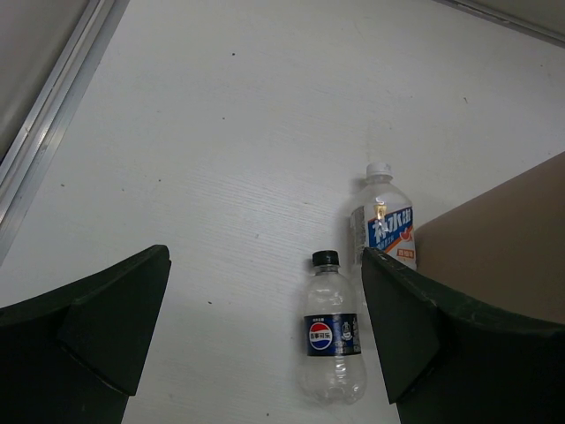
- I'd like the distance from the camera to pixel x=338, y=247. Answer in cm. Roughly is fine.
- 43cm
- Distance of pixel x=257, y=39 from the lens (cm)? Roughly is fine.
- 49cm
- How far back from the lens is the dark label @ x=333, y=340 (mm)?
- 348mm
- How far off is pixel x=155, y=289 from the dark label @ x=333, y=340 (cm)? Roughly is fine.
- 26cm
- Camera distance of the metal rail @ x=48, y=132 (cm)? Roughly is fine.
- 43cm
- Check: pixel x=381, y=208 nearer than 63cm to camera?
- Yes
